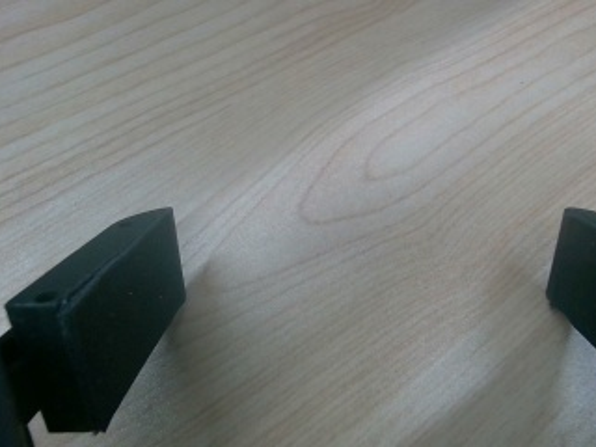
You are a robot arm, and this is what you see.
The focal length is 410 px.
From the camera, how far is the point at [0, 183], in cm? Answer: 12.0
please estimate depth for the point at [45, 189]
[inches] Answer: 4.7
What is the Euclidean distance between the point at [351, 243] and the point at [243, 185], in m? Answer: 0.034
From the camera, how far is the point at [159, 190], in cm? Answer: 11.6
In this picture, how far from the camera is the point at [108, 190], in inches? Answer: 4.6
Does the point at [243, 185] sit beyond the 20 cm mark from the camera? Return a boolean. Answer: False
